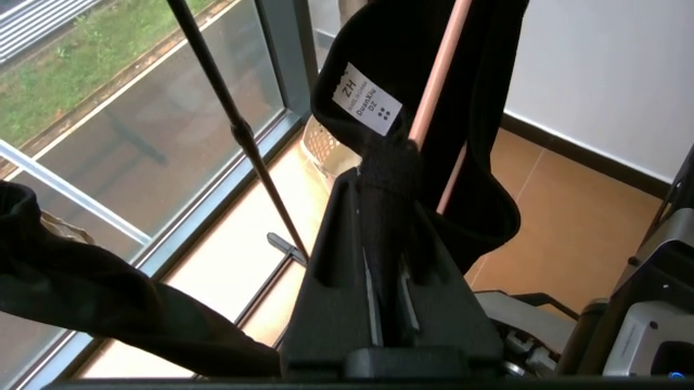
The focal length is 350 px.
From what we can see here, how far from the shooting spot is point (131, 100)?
3.485 feet

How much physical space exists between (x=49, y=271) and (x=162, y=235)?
3.950 feet

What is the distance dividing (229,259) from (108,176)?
0.51 meters

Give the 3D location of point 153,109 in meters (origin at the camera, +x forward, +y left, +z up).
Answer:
(1.129, 0.616, 0.274)

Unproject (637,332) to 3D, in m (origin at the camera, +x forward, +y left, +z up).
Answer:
(0.360, -0.307, -0.144)

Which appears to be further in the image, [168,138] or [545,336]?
[168,138]

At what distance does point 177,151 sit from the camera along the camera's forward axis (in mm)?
1283

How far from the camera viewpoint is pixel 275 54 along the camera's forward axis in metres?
1.38

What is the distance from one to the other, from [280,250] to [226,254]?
0.22 m

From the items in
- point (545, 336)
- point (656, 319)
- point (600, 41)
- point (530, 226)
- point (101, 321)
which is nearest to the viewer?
point (101, 321)

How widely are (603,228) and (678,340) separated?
3.637 feet

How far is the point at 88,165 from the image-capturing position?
3.444 ft

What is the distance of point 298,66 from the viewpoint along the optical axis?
52.46 inches

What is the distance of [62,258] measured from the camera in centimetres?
30.2

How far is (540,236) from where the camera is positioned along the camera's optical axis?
128.0 centimetres

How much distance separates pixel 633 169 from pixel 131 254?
1948 millimetres

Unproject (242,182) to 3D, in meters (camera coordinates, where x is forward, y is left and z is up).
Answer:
(1.488, 0.429, 0.051)

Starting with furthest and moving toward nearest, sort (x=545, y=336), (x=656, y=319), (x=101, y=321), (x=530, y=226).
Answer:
(x=530, y=226)
(x=545, y=336)
(x=656, y=319)
(x=101, y=321)

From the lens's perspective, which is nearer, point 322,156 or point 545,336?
point 545,336

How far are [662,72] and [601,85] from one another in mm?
157

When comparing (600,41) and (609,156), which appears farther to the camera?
(609,156)

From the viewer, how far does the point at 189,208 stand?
1.43 metres

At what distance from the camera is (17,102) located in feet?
2.79
